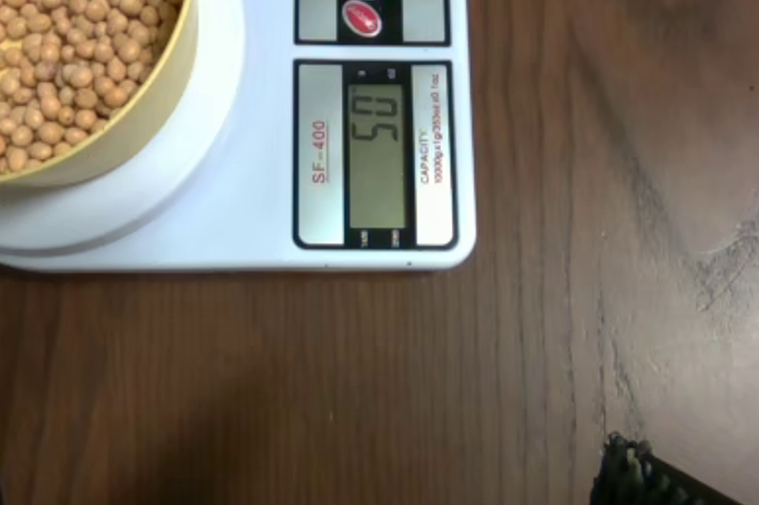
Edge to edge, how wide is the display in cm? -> 1.8cm
